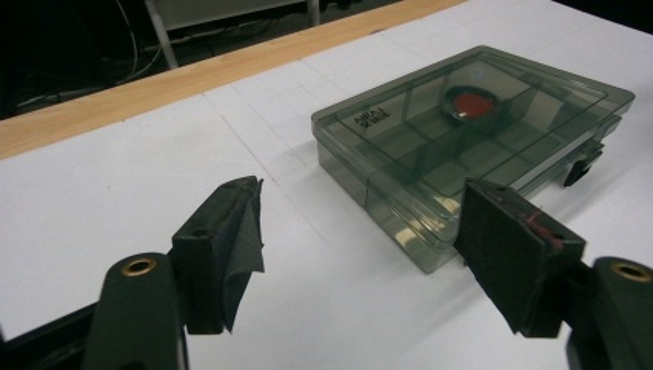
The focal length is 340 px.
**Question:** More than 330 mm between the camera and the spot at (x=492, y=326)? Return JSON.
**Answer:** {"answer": false}

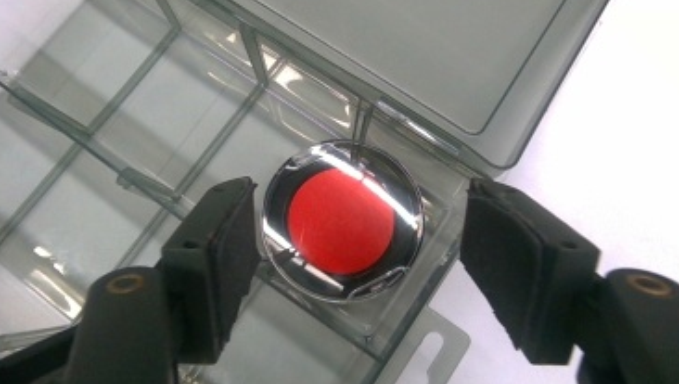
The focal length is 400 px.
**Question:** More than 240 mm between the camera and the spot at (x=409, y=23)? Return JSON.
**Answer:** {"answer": false}

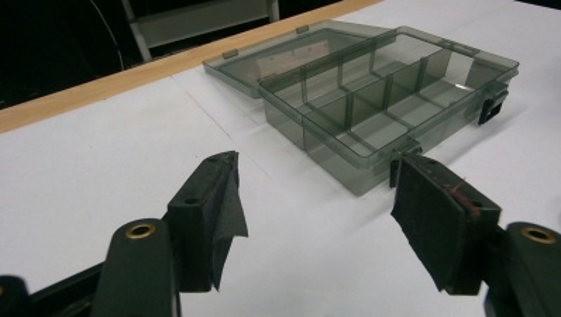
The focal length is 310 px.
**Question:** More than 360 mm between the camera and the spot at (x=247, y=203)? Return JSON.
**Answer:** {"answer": false}

